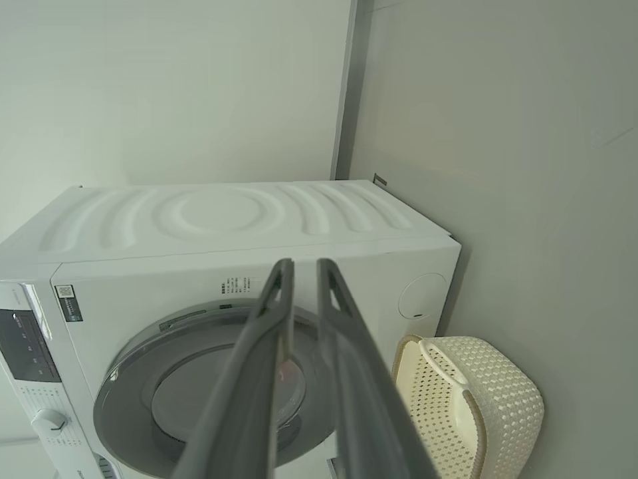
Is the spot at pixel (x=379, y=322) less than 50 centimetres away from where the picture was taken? no
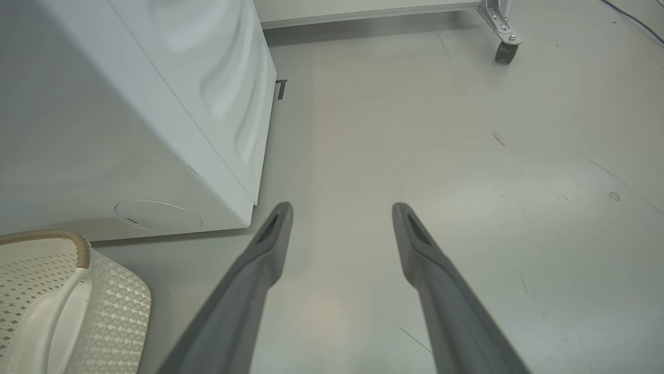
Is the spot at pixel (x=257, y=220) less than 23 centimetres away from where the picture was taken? no
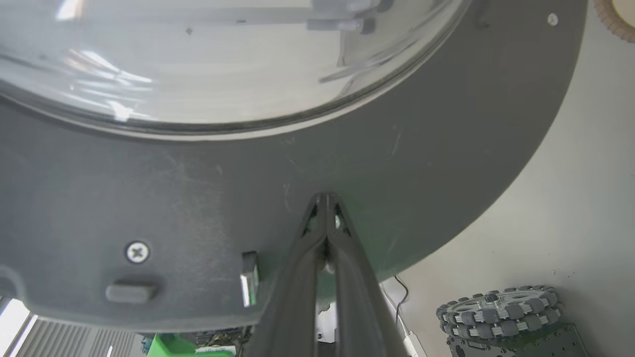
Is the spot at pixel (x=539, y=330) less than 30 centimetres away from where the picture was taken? no
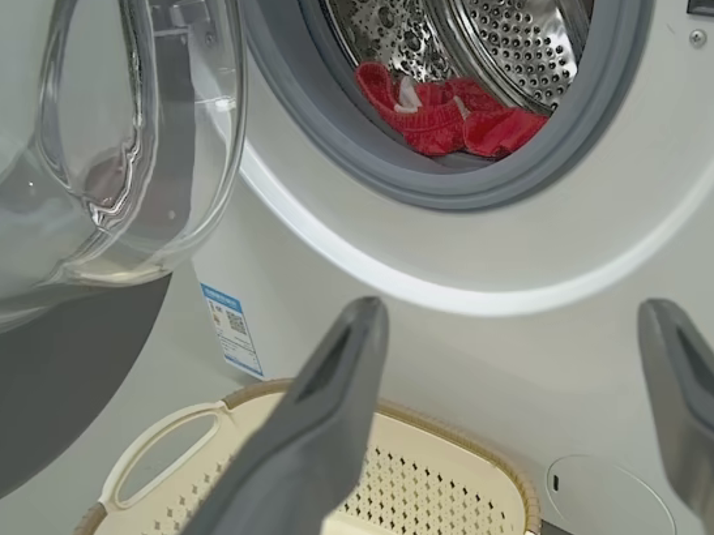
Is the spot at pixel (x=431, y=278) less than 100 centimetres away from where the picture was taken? yes
